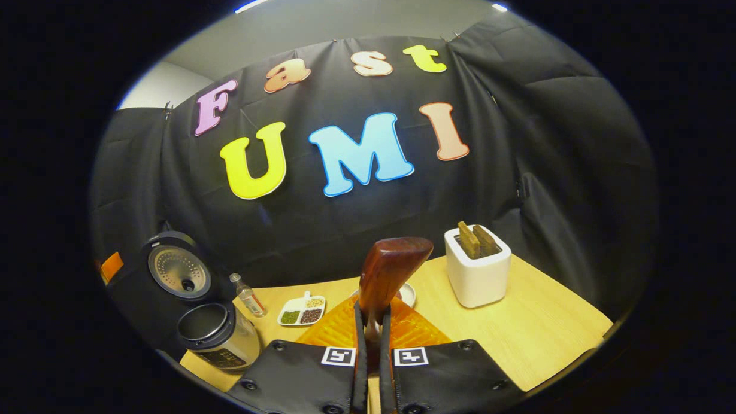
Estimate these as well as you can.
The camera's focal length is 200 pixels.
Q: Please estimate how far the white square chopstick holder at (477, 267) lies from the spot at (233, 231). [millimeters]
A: They're about 904 millimeters apart.
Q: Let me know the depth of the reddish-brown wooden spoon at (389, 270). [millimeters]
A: Its depth is about 80 millimeters.
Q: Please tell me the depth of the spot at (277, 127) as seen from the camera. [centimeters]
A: Roughly 67.0 centimeters from the viewpoint.
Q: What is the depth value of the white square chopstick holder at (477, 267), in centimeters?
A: I'd estimate 30.4 centimeters.
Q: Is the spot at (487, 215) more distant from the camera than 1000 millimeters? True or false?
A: False
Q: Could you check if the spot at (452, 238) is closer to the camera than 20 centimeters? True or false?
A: False
